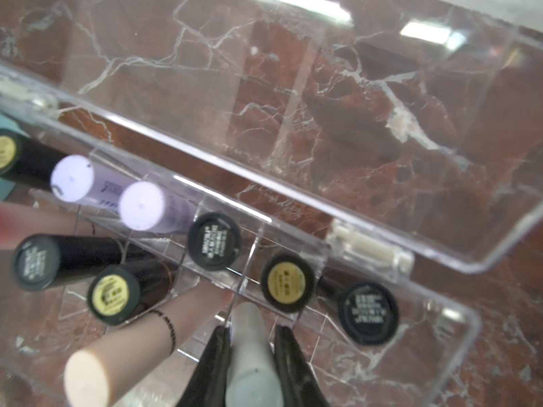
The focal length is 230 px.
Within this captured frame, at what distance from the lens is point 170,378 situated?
0.144 m

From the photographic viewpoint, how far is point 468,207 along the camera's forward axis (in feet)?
0.556

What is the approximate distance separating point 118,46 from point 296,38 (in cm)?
14.6

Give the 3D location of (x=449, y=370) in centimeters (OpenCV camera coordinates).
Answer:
(10.9, 9.7, 15.3)

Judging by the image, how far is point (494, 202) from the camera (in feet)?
0.559

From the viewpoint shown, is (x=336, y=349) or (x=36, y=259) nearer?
(x=36, y=259)

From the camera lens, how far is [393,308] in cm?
8.1

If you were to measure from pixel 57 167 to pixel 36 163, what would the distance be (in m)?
0.023

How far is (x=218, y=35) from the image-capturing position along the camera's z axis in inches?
7.21

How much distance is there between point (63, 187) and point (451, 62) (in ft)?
0.833

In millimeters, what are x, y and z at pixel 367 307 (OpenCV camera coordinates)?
(32, 33, 81)

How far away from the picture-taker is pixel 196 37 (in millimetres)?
182

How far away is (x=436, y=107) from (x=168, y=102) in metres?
0.201

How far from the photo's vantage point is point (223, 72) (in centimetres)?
17.8

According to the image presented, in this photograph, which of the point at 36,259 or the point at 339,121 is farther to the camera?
the point at 339,121

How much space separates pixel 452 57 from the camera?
0.610ft

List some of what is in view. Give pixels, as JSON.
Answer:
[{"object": "pale white lipstick", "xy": [249, 352]}]

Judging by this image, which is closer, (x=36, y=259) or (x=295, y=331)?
(x=36, y=259)
